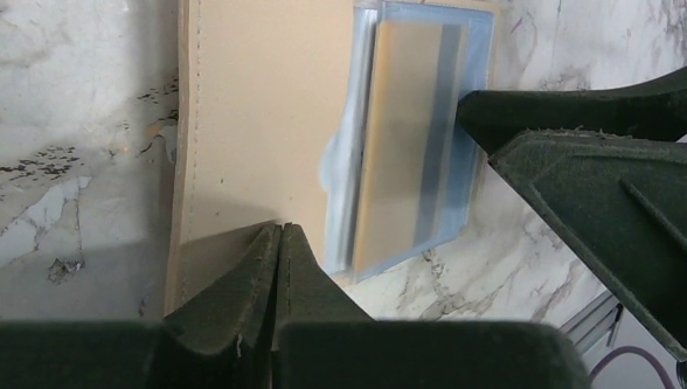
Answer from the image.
- true distance the point at (146, 104) to the point at (360, 297) (centimetres): 12
- depth of the point at (360, 297) (centimetres): 20
- lens-to-point at (430, 32) distance (centimetres): 18
- camera distance difference the point at (448, 198) vs the point at (146, 104) (centimetres): 12
- deeper of the point at (500, 231) and the point at (375, 178): point at (500, 231)
- depth reading for the point at (569, 233) (centimetres): 16
- range the point at (375, 178) to the point at (448, 198) (centimetres): 6
